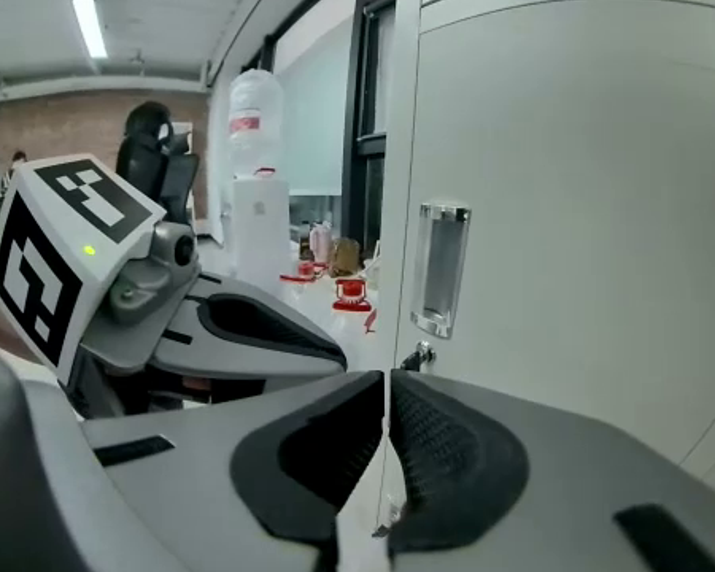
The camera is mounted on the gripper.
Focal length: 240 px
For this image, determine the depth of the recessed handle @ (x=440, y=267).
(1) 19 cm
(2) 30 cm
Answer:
1
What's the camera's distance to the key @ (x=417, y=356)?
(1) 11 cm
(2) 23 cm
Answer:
2
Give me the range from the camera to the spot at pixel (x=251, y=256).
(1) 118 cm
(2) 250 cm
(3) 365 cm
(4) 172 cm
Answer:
1
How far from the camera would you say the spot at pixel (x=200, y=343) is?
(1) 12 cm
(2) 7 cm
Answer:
1
